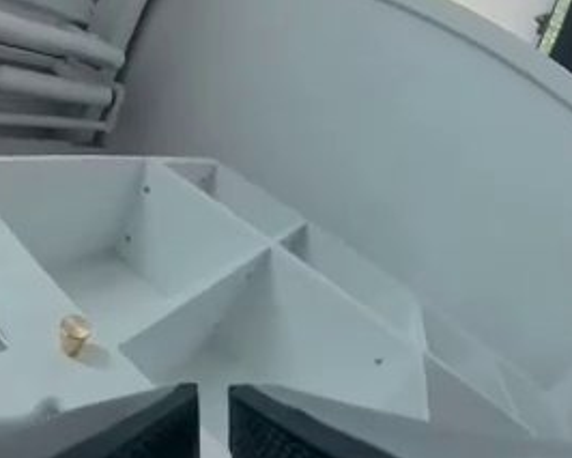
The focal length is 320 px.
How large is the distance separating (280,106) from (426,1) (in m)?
0.615

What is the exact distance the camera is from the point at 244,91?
1.158 meters

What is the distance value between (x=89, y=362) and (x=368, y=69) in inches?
44.53

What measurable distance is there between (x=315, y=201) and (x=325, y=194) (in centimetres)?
4.4

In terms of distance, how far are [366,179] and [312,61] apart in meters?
0.449

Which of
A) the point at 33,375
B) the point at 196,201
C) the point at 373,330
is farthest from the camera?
the point at 196,201

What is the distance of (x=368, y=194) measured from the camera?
1097mm

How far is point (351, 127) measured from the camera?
3.537 feet

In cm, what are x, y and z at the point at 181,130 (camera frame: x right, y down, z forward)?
(-41.9, -41.3, 125.5)

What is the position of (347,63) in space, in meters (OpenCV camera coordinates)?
(0.221, -0.556, 1.048)

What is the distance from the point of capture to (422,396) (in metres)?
0.417

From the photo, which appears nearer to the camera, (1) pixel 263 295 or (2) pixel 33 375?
(2) pixel 33 375

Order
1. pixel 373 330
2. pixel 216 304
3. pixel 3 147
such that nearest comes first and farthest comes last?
pixel 216 304, pixel 373 330, pixel 3 147

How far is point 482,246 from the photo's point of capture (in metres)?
1.015

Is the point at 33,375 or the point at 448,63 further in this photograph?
the point at 448,63

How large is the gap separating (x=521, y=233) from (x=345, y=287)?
640mm

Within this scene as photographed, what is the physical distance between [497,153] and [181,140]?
3.749 feet

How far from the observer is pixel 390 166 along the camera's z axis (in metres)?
1.063

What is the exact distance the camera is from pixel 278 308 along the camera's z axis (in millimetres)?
585

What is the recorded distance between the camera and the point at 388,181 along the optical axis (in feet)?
3.521

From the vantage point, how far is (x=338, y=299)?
0.558 meters

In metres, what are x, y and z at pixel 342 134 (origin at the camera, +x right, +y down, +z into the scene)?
(0.196, -0.317, 1.088)

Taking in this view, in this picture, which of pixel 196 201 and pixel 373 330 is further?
pixel 196 201
